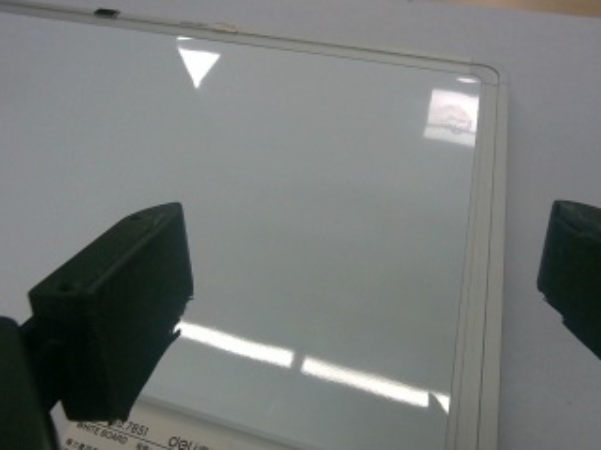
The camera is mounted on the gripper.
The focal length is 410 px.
the spot at (261, 287) z distance from camera	187mm
measured distance the spot at (335, 374) to the spot at (231, 254)	75mm
line length the spot at (348, 197) to the spot at (261, 287)	66mm
the spot at (231, 254) camera distance	199mm
the spot at (57, 34)–the spot at (292, 70) distance	187mm
